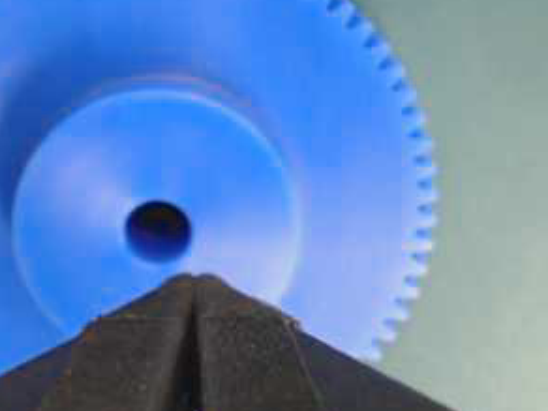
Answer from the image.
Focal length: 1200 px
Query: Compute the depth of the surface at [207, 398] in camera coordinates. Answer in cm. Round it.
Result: 12 cm
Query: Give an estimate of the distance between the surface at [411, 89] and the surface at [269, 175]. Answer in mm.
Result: 31 mm
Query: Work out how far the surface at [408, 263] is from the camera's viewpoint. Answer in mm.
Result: 228 mm
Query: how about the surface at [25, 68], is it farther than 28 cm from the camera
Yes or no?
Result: No
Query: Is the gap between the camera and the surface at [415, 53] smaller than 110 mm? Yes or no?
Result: No
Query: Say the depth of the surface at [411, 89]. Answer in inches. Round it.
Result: 9 in
